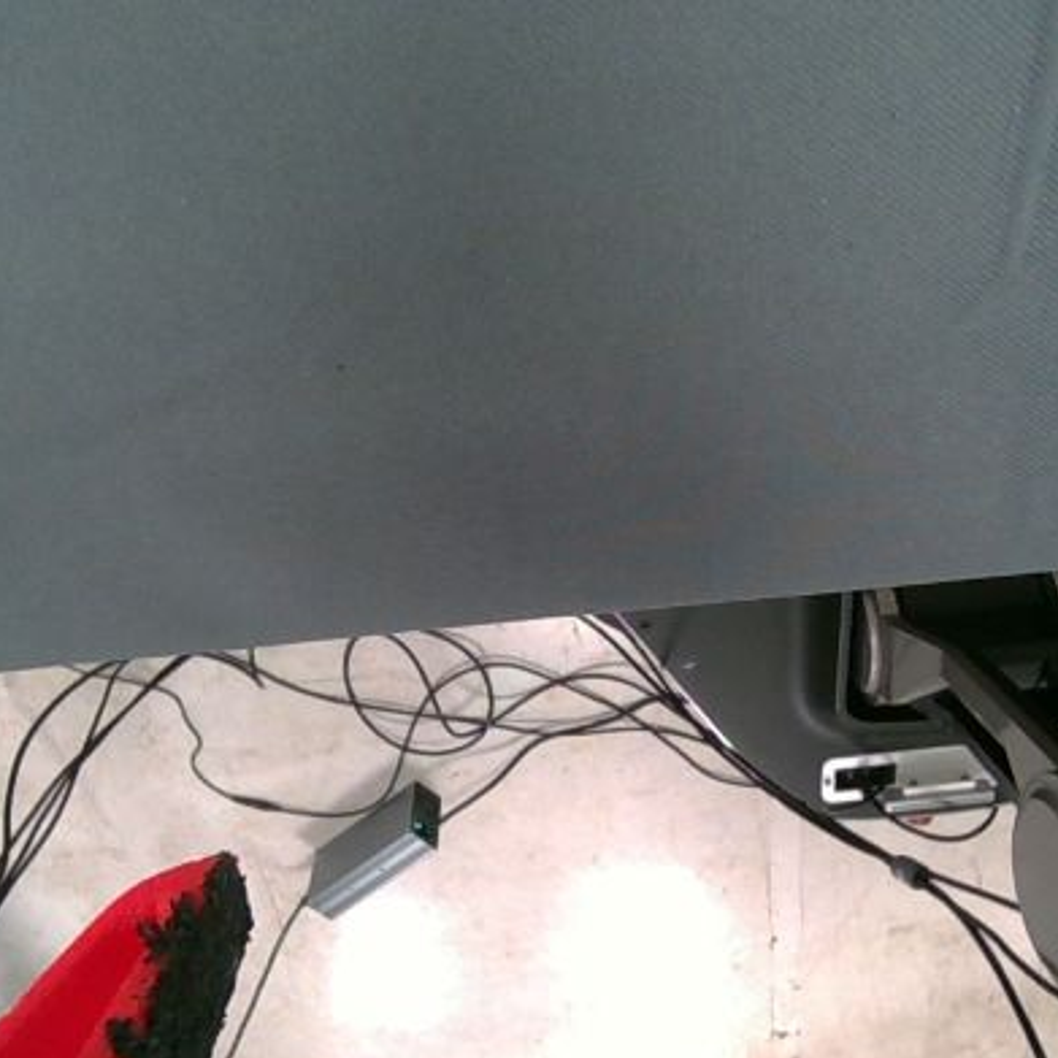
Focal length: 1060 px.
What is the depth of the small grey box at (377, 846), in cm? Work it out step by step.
Physical size ≈ 22.1 cm
Endpoints: (307, 893), (440, 805)
Size in pixels = √((440 − 307)² + (893 − 805)²) = 159 px
Distance = focal length × physical size ÷ size in pixels = 1060 × 22.1 ÷ 159 = 147.3 cm
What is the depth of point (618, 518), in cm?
21.9
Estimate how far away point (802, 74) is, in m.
0.17
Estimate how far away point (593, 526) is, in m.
0.22
